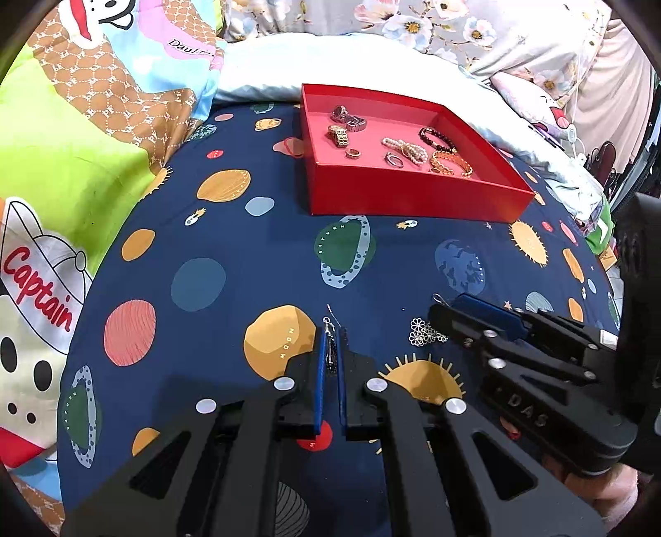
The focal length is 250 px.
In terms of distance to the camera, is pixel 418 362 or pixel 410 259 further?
pixel 410 259

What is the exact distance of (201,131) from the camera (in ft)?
0.93

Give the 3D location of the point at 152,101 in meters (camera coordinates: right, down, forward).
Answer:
(-0.240, -0.225, 0.223)

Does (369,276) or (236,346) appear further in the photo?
(369,276)

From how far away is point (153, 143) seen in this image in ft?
0.69

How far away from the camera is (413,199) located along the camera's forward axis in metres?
0.20

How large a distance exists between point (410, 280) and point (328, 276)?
6.1 cm

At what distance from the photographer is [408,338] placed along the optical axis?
15.4 cm

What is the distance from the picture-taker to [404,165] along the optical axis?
0.27m

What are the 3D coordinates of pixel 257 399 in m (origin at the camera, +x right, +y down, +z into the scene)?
(-0.023, 0.041, 0.070)

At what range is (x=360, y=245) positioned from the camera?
191 millimetres

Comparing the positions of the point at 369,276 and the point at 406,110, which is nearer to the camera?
the point at 369,276

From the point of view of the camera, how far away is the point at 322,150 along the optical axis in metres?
0.26

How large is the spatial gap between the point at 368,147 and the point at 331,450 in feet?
0.99

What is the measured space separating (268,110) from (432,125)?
0.27 metres

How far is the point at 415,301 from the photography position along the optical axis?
17.0 centimetres

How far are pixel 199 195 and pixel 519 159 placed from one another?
1.956ft

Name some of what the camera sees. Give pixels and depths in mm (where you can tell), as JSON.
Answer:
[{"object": "flower earring", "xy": [425, 332], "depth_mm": 157}, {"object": "thin silver earring", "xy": [330, 343]}, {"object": "red tray", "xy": [413, 198], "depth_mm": 197}]
